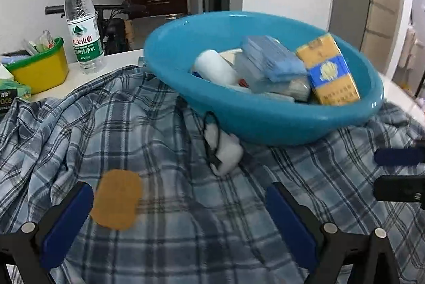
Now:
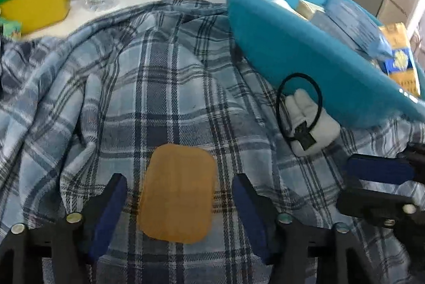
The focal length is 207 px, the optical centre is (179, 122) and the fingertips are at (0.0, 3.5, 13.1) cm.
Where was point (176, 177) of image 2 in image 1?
[116, 190]
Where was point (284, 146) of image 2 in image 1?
[204, 168]
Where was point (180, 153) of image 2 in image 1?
[119, 175]
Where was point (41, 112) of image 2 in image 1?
[44, 152]
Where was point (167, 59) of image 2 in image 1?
[123, 114]
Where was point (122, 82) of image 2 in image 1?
[95, 132]
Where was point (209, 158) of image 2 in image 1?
[140, 178]
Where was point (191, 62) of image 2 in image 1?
[137, 115]
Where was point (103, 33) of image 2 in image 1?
[84, 98]
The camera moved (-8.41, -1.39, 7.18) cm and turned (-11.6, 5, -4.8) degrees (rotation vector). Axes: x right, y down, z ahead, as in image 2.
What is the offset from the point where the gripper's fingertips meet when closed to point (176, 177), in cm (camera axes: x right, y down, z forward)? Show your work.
Same point in image 1: (116, 190)
Lens distortion: too large to triangulate
Depth by eye ≈ 12.9 cm
Right of the camera = (x − centre x) × depth / focal length = (176 − 179) × 12.9 / 207 = -0.2 cm
Down from the camera = (y − centre y) × depth / focal length = (177 − 122) × 12.9 / 207 = 3.4 cm
Offset = (right, down, depth) − fingertips = (-0.2, 3.4, 12.9) − (0.0, 3.5, 13.1) = (-0.2, -0.1, -0.2) cm
Between the fingers? yes
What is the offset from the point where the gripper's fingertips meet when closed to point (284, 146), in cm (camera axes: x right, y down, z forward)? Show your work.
Same point in image 1: (204, 168)
Lens distortion: too large to triangulate
Depth by eye ≈ 16.2 cm
Right of the camera ≈ 9.1 cm
Down from the camera ≈ 2.0 cm
Offset = (right, down, depth) − fingertips = (9.1, 2.0, 16.2) − (0.0, 3.5, 13.1) = (9.1, -1.5, 3.1) cm
Between the fingers? no
